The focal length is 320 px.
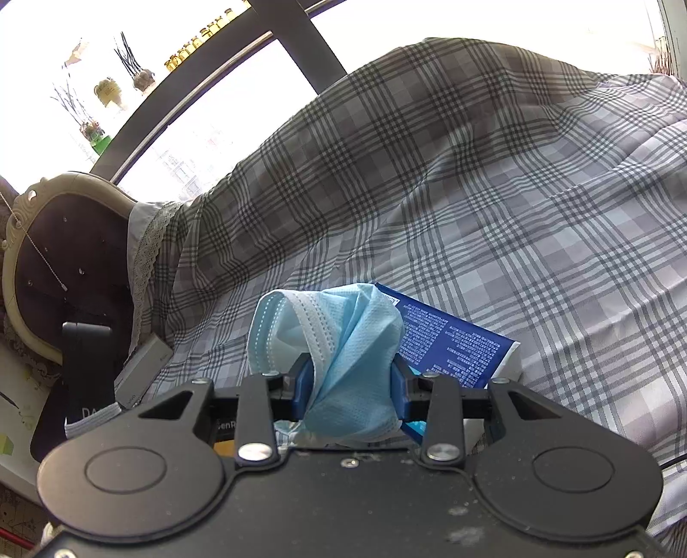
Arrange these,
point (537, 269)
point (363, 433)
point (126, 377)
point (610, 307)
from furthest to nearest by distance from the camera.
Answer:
point (126, 377), point (537, 269), point (610, 307), point (363, 433)

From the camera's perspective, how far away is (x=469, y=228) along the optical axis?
0.38m

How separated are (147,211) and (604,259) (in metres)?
0.79

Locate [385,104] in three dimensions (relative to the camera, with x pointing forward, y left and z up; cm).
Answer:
(43.9, -5.2, 27.3)

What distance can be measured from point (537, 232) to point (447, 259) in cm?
11.3

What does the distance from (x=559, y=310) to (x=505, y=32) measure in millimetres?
614

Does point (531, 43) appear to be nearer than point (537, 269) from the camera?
No

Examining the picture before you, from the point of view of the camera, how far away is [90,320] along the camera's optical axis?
60.6cm

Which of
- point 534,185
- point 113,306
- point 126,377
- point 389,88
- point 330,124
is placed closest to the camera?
point 534,185

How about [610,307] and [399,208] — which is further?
[399,208]

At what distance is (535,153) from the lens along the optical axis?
406 mm

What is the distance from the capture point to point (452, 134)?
43.8 cm

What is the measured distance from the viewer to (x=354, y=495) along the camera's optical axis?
47mm

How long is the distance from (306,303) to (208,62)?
63.7 cm

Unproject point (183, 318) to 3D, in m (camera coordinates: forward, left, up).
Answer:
(0.648, 0.376, -0.081)

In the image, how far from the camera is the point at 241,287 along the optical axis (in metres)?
0.62

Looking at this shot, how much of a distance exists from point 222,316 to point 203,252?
144 millimetres

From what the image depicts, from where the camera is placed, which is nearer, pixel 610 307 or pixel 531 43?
pixel 610 307

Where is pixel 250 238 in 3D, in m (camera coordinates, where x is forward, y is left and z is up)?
(0.579, 0.189, 0.084)

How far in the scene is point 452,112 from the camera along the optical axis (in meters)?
0.42

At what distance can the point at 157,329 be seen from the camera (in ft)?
2.21

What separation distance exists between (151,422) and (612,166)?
47.8 cm

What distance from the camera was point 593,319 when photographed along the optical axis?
0.736ft
